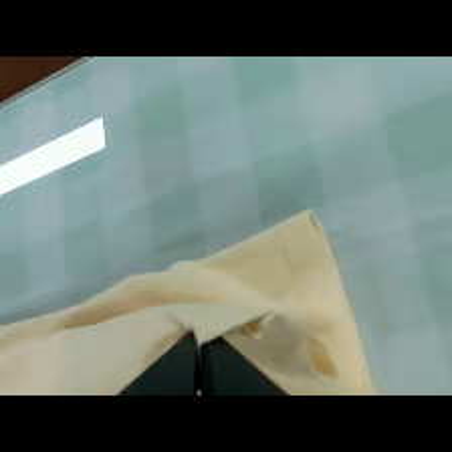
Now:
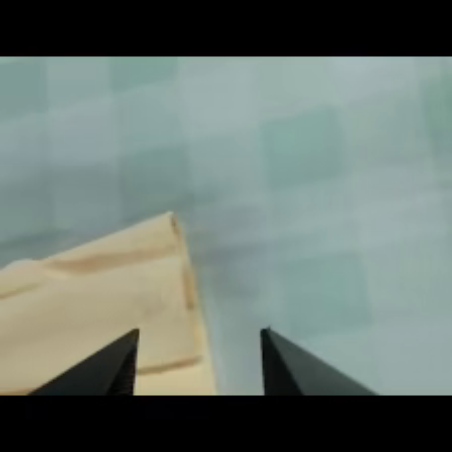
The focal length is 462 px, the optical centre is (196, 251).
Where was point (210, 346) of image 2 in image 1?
[357, 330]
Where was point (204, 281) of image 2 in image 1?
[348, 270]
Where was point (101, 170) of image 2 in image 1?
[247, 174]
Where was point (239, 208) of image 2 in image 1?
[380, 200]
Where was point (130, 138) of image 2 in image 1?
[272, 143]
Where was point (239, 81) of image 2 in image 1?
[376, 79]
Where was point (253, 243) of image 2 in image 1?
[396, 232]
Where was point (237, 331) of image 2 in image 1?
[383, 317]
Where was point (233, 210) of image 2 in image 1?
[374, 202]
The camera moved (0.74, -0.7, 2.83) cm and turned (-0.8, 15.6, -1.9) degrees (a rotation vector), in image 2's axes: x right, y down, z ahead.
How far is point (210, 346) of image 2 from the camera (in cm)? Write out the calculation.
In image 1: (357, 330)
Lens distortion: small
Without the rotation = (357, 330) rotated by (0.8, -15.6, 1.9) degrees = (223, 322)
Shift in y = 322 - 346 = -24 px
Pixels from centre = 322 - 251 = 71 px
Depth = (focal length * move down - pixels from centre * move ahead) / shift = (462 * (-0.7) - 71 * 2.83) / (-24) = (-323.4 - 200.93) / (-24) = -524.33 / (-24) = 21.8 cm
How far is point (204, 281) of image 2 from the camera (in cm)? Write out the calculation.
In image 1: (348, 270)
Lens distortion: small
Without the rotation = (348, 270) rotated by (0.8, -15.6, 1.9) degrees = (216, 265)
Shift in y = 265 - 281 = -16 px
Pixels from centre = 265 - 251 = 14 px
Depth = (focal length * move down - pixels from centre * move ahead) / shift = (462 * (-0.7) - 14 * 2.83) / (-16) = (-323.4 - 39.62) / (-16) = -363.02 / (-16) = 22.7 cm
